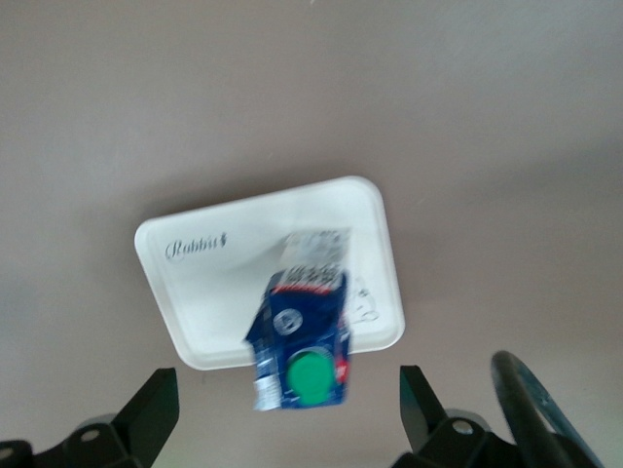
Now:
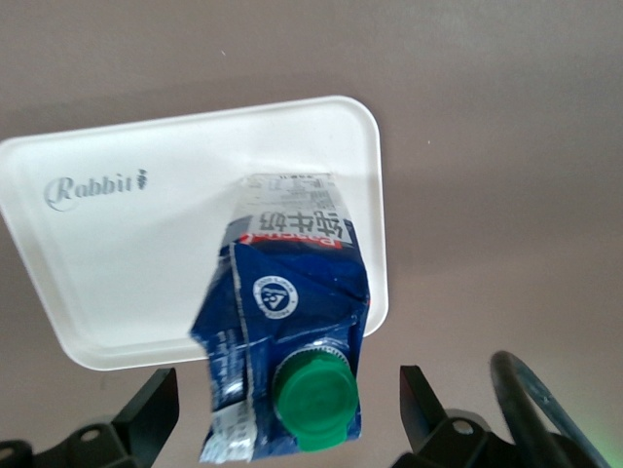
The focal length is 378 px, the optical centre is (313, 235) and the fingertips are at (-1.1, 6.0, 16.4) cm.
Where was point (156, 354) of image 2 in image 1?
[237, 358]
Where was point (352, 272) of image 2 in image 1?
[336, 305]
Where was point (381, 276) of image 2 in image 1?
[393, 301]
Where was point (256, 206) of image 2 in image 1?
[293, 259]
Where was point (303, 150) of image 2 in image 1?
[329, 214]
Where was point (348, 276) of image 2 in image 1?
[332, 307]
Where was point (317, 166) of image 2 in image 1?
[340, 224]
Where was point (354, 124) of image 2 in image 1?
[364, 194]
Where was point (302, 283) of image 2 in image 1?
[305, 312]
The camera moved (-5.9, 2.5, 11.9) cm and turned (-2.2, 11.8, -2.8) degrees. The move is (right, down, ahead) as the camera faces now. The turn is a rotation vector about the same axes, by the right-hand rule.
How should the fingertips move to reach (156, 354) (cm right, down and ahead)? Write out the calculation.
In image 1: (237, 358)
Lens distortion: small
Corrected for the turn = (237, 358) rotated by (2.2, -11.8, 2.8) degrees = (147, 344)
Parallax in y = 344 - 354 = -10 px
Pixels from centre = 344 - 235 = 109 px
Depth = (focal length · move down - pixels from centre · move ahead) / parallax = (378 · 2.5 - 109 · 11.9) / (-10) = (945 - 1297.1) / (-10) = -352.1 / (-10) = 35.2 cm
Right of the camera ≈ -14.8 cm
Down from the camera ≈ 11.1 cm
From the fingertips = (right, down, depth) - fingertips = (-14.8, 11.1, 35.2) - (-1.1, 6.0, 16.4) = (-13.7, 5.1, 18.8) cm
If I closed now, would that point be between the fingertips? no
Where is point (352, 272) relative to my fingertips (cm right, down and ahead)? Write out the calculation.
In image 1: (336, 305)
Lens distortion: small
Corrected for the turn = (336, 305) rotated by (2.2, -11.8, 2.8) degrees = (255, 290)
Parallax in x = 255 - 352 = -97 px
Pixels from centre = 255 - 313 = -58 px
Depth = (focal length · move right - pixels from centre · move ahead) / parallax = (378 · (-5.9) - (-58) · 11.9) / (-97) = (-2230.2 - (-690.2)) / (-97) = -1540 / (-97) = 15.9 cm
Right of the camera = (x - centre x) · depth / focal length = (352 - 313) · 15.9 / 378 = 1.6 cm
Down from the camera = (y - centre y) · depth / focal length = (272 - 235) · 15.9 / 378 = 1.6 cm
From the fingertips = (right, down, depth) - fingertips = (1.6, 1.6, 15.9) - (-1.1, 6.0, 16.4) = (2.7, -4.4, -0.5) cm
If I closed now, would that point be between the fingertips? no
